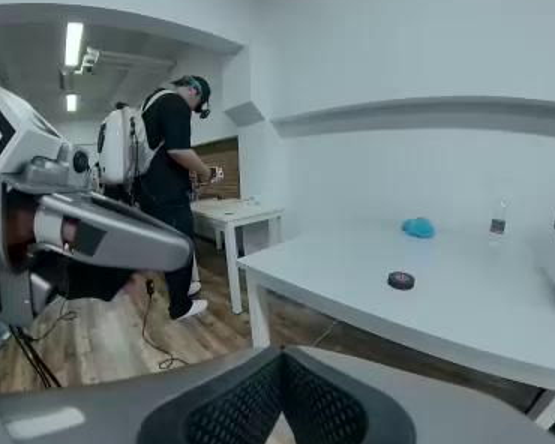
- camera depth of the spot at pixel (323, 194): 180.3 cm
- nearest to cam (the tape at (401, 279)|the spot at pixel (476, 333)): the spot at pixel (476, 333)
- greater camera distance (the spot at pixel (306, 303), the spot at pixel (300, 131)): the spot at pixel (300, 131)
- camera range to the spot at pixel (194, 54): 269.5 cm
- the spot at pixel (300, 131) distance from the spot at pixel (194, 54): 222.4 cm
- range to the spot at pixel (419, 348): 39.3 cm
